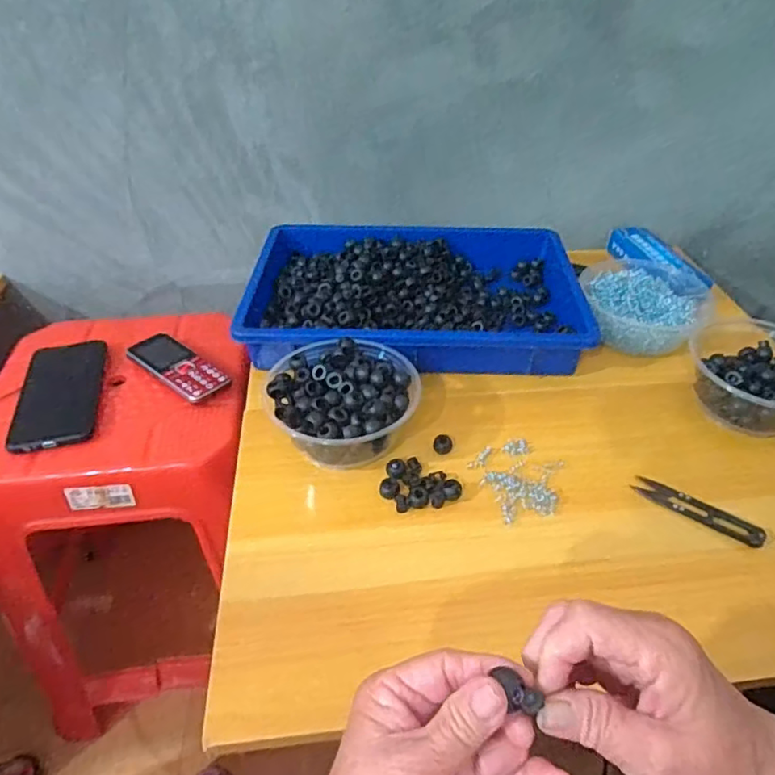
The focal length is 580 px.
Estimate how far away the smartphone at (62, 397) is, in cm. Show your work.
Edges: (55, 346), (55, 448)
True size across the view ≈ 10.8 cm
Size in the image = 448 − 346 = 102 px
Depth = focal length × true size / size in the image = 580 × 10.8 / 102 = 61.4 cm
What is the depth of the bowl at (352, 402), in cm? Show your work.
Edges: (265, 396), (420, 396)
True size across the view ≈ 13.9 cm
Size in the image = 420 − 265 = 155 px
Depth = focal length × true size / size in the image = 580 × 13.9 / 155 = 52.0 cm
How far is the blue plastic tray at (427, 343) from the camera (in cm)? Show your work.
Edges: (232, 317), (597, 324)
True size across the view ≈ 41.6 cm
Size in the image = √((597 − 232)² + (324 − 317)²) = 365 px
Depth = focal length × true size / size in the image = 580 × 41.6 / 365 = 66.1 cm
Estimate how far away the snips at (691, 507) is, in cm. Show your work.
Edges: (636, 483), (766, 542)
True size across the view ≈ 11.7 cm
Size in the image = √((766 − 636)² + (542 − 483)²) = 143 px
Depth = focal length × true size / size in the image = 580 × 11.7 / 143 = 47.5 cm
